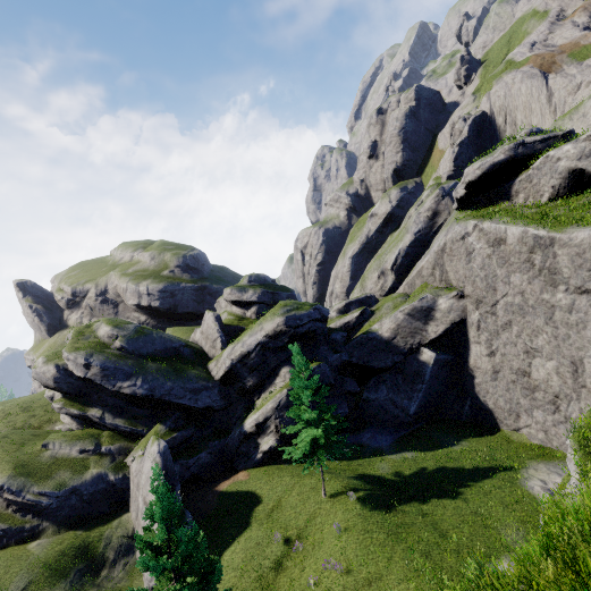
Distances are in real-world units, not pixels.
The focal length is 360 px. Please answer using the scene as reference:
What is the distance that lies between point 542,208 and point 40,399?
54015 millimetres

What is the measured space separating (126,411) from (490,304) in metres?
33.7

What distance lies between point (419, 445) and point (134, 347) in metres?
26.8

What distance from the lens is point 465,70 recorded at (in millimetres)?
73016

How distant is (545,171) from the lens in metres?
27.4

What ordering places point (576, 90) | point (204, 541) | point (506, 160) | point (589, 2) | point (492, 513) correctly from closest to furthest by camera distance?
point (204, 541) → point (492, 513) → point (506, 160) → point (576, 90) → point (589, 2)

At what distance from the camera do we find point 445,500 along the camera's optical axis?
22771 millimetres

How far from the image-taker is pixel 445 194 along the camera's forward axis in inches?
1806

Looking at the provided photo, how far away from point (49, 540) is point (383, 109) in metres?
83.2

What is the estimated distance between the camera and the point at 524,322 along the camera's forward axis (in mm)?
26214

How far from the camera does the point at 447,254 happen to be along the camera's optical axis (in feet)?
107

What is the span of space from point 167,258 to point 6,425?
3223 centimetres

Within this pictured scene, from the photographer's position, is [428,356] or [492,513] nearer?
[492,513]

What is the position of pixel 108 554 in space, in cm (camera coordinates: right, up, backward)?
(-1351, -1869, -2681)

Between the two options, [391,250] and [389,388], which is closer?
[389,388]

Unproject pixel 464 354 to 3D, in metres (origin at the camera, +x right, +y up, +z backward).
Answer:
(15.74, -5.44, -33.45)

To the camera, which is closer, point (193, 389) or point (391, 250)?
point (193, 389)

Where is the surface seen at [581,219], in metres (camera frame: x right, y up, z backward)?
(18.03, 4.81, -22.42)

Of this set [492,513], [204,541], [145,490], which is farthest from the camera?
[145,490]

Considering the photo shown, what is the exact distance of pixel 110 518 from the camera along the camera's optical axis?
29.0m

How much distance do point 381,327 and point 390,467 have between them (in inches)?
485

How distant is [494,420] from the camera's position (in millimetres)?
31002

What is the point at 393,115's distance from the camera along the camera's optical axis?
232 ft
